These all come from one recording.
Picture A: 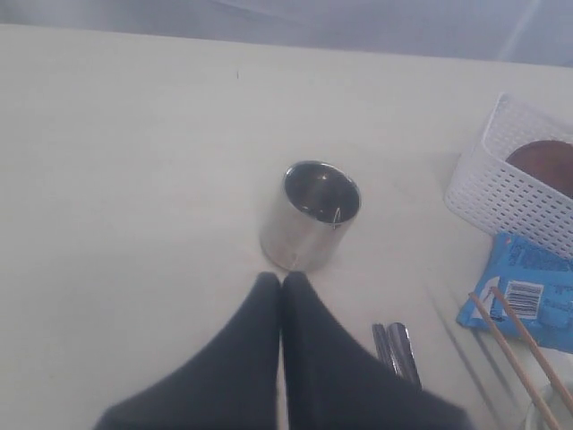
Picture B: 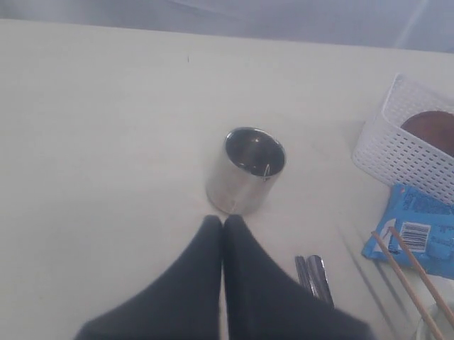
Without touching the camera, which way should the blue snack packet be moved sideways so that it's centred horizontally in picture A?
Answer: left
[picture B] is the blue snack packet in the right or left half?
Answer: right
